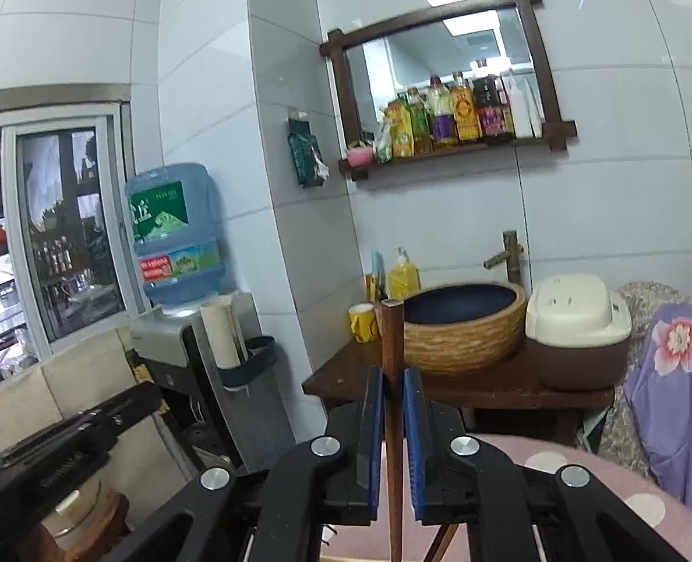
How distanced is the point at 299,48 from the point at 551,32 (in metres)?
0.824

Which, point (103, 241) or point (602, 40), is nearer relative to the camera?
point (602, 40)

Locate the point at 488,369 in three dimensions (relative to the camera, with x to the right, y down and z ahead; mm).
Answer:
(339, 215, 796)

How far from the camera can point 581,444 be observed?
64.4 centimetres

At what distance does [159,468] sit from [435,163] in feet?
4.581

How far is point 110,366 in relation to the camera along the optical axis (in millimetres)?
932

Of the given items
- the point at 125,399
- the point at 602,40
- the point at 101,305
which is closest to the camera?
the point at 125,399

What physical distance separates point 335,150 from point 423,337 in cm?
75.1

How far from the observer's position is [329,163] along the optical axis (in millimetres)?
1176

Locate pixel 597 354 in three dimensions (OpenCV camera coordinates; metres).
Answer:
(0.469, 0.140, 0.542)

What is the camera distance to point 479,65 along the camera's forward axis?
0.847 meters

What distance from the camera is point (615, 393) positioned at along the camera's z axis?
56.0 centimetres

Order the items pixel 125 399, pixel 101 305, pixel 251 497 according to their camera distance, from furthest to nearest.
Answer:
1. pixel 101 305
2. pixel 125 399
3. pixel 251 497

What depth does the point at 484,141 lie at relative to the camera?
0.899m

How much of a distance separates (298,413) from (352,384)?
325mm

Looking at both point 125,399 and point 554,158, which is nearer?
point 125,399

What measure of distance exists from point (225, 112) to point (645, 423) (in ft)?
4.311

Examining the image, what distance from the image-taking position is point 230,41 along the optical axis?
34.07 inches

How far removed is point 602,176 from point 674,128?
315mm

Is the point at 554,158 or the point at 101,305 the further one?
the point at 101,305

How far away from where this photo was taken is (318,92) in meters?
1.124

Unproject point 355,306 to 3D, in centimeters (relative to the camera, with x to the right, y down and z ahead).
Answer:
(3.3, 8.6, 123.8)

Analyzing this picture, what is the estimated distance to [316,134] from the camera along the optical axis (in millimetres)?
1112
